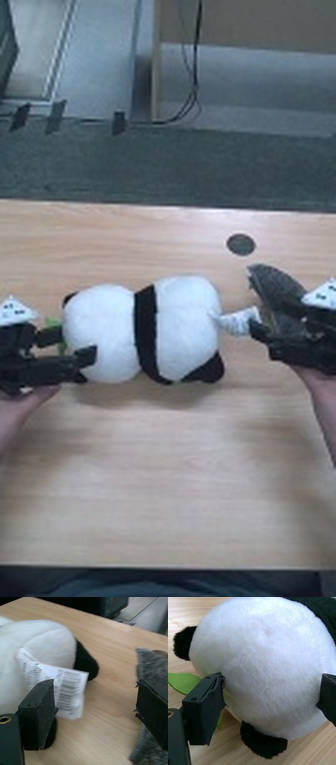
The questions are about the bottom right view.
In camera coordinates, the round black-and-white plush panda at column 276, row 660 has a depth of 10 cm.
Between the spot at pixel column 249, row 754 and the round black-and-white plush panda at column 276, row 660, the distance is 10 cm.
The camera is separated from the spot at pixel column 294, row 609 by 12 cm.
